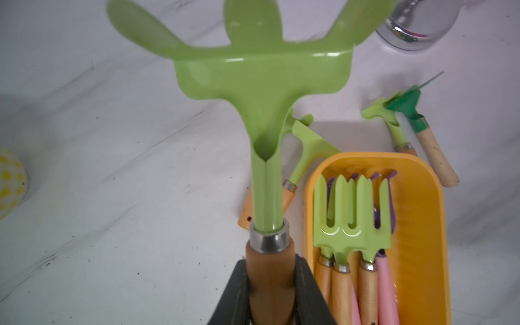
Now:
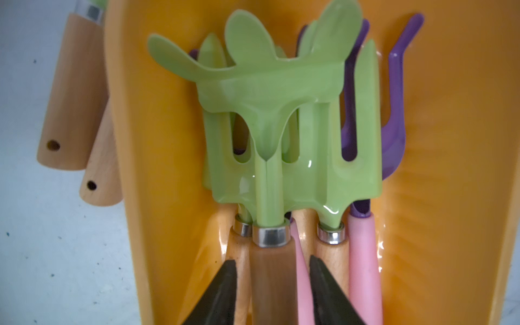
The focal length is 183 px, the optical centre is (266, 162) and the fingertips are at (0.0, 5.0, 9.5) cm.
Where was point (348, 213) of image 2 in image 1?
[376, 256]
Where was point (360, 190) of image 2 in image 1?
[382, 243]
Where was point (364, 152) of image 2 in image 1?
[383, 224]
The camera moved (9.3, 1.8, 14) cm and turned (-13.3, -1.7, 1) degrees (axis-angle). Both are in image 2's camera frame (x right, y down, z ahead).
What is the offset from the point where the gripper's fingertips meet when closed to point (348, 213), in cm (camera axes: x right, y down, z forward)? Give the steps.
In image 1: (376, 256)
Lens distortion: small, but non-square pixels can throw off triangulation
Estimated depth ≈ 11.5 cm
Right of the camera ≈ 5.2 cm
Down from the camera ≈ 3.0 cm
Offset = (right, down, depth) - fingertips = (5.2, 3.0, 11.5) - (0.0, 5.0, 9.5) = (5.2, -2.0, 2.0) cm
Between the fingers? no
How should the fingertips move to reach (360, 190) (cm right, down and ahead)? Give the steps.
In image 1: (382, 243)
Lens distortion: small, but non-square pixels can throw off triangulation
Estimated depth ≈ 9.9 cm
Right of the camera = (x - centre x) × depth / focal length = (360 - 266) × 9.9 / 183 = 5.1 cm
Down from the camera = (y - centre y) × depth / focal length = (190 - 162) × 9.9 / 183 = 1.5 cm
Offset = (right, down, depth) - fingertips = (5.1, 1.5, 9.9) - (0.0, 5.0, 9.5) = (5.1, -3.5, 0.4) cm
Between the fingers? no
